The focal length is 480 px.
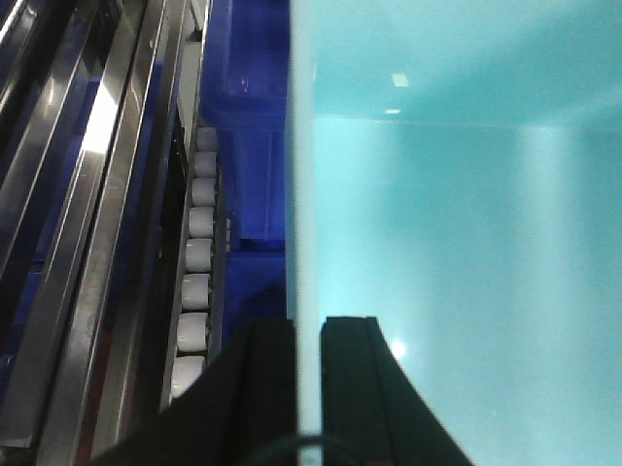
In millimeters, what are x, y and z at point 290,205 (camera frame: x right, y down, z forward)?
(-2, -2, 135)

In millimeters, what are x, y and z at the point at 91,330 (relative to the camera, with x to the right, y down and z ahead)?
(-157, 91, 368)

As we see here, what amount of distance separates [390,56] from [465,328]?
13.1cm

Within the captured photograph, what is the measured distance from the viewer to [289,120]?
13.9 centimetres

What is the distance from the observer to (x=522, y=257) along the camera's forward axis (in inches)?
8.38

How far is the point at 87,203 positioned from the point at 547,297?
0.369 metres

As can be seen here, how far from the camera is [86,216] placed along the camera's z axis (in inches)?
16.57

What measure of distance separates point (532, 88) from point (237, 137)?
175 mm

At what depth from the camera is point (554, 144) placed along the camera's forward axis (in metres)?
0.233

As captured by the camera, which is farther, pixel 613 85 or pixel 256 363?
pixel 613 85

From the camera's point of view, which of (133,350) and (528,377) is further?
(133,350)

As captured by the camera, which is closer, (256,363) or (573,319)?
(256,363)

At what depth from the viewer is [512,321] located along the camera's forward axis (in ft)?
0.689

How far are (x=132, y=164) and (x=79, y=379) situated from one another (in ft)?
0.676

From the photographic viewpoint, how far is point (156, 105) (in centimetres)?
53.7

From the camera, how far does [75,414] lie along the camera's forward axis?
0.334 m

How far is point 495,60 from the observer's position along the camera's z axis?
0.769ft
